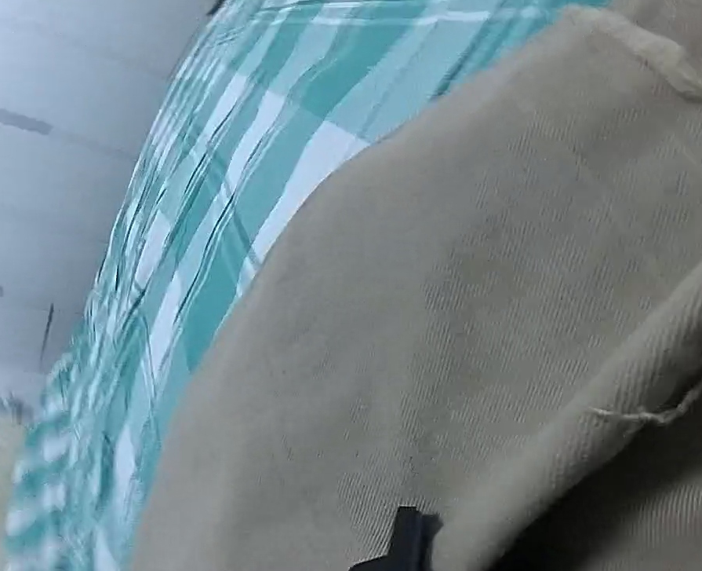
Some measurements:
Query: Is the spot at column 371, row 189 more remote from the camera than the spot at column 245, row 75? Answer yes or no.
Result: No.
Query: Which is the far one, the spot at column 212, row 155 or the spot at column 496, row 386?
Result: The spot at column 212, row 155.
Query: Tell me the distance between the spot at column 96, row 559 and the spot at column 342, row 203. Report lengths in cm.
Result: 65.2 centimeters.
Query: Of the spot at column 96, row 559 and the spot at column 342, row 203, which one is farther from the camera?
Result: The spot at column 96, row 559.
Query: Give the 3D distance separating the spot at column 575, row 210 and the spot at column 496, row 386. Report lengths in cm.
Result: 4.4 centimeters.
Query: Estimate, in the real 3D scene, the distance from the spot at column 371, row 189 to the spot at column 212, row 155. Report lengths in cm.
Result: 35.9 centimeters.
